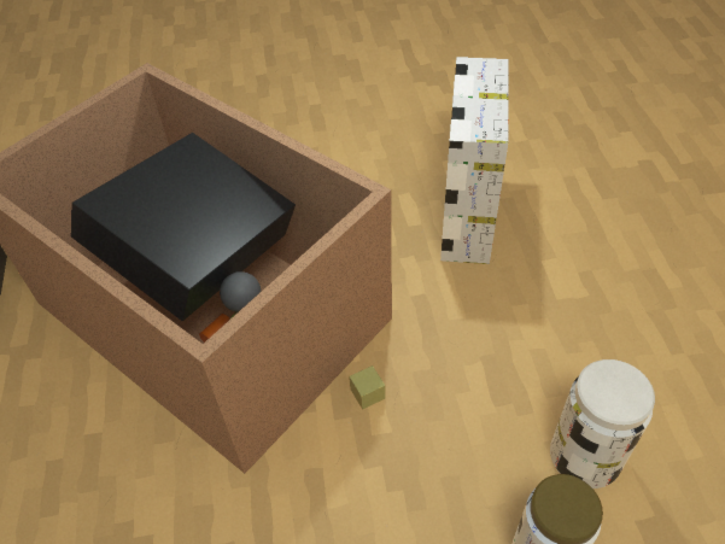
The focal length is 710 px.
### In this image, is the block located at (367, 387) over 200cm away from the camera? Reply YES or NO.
NO.

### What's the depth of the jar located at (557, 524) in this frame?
59.1cm.

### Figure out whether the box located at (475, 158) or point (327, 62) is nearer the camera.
The box located at (475, 158).

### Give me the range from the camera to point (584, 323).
87.2cm.

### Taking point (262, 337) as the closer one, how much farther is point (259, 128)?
13.7cm.

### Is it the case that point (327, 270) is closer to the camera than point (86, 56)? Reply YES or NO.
YES.

